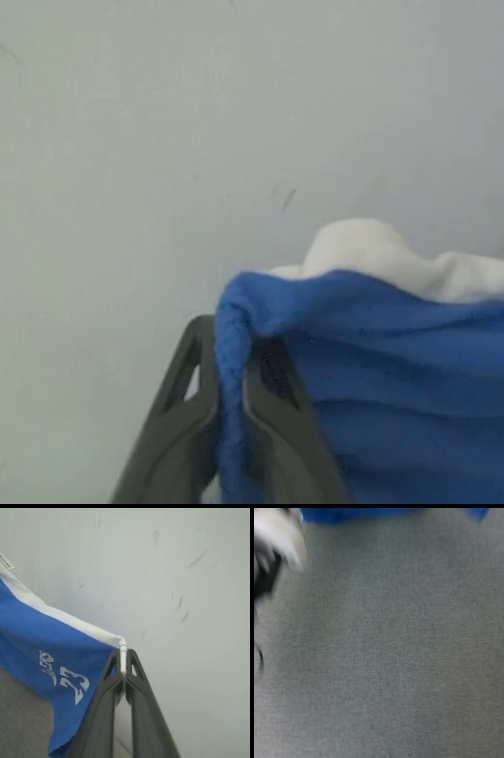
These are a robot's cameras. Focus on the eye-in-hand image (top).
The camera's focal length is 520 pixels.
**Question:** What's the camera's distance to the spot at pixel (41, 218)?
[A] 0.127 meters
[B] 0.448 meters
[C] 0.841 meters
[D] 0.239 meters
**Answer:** D

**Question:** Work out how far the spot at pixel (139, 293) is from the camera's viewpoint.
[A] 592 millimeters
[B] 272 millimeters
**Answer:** B

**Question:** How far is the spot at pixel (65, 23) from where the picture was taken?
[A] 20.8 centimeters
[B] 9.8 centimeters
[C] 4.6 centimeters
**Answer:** A

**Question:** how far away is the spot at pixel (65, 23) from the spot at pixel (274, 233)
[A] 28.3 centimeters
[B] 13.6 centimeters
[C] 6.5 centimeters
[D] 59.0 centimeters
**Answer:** B

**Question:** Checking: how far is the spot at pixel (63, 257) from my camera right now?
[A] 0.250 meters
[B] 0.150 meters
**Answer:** A

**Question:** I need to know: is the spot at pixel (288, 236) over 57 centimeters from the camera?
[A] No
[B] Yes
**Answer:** A

